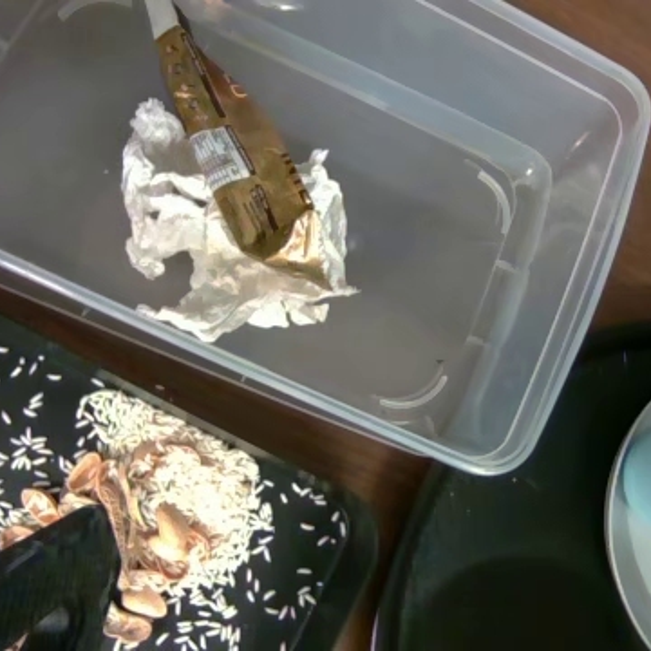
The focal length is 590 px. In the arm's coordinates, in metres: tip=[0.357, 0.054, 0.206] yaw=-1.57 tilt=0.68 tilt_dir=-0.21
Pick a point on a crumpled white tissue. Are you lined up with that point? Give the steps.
Crumpled white tissue: pixel (170, 228)
Spot straight below the gripper: (333, 476)
Error right in the image ≈ -0.081 m
Error up in the image ≈ 0.113 m
Image right, in the arm's axes = (cos(yaw), sin(yaw)) = (cos(-1.57), sin(-1.57)) = (0.001, -1.000)
Image up, in the arm's axes = (-sin(yaw), cos(yaw)) = (1.000, 0.001)
Move = error right × image right + error up × image up = -0.081 × (0.001, -1.000) + 0.113 × (1.000, 0.001) = (0.113, 0.081) m
Target = tip + move = (0.357, 0.054) + (0.113, 0.081) = (0.470, 0.135) m
Distance to move = √(0.113² + 0.081²) = 0.139 m
Lined up (within 0.02 m)? 0.139 ≥ 0.02, so no
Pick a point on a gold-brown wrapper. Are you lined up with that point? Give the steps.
Gold-brown wrapper: pixel (234, 167)
Spot straight below the gripper: (333, 476)
Error right in the image ≈ -0.053 m
Error up in the image ≈ 0.141 m
Image right, in the arm's axes = (cos(yaw), sin(yaw)) = (cos(-1.57), sin(-1.57)) = (0.001, -1.000)
Image up, in the arm's axes = (-sin(yaw), cos(yaw)) = (1.000, 0.001)
Move = error right × image right + error up × image up = -0.053 × (0.001, -1.000) + 0.141 × (1.000, 0.001) = (0.141, 0.053) m
Target = tip + move = (0.357, 0.054) + (0.141, 0.053) = (0.498, 0.107) m
Distance to move = √(0.141² + 0.053²) = 0.151 m
Lined up (within 0.02 m)? 0.151 ≥ 0.02, so no
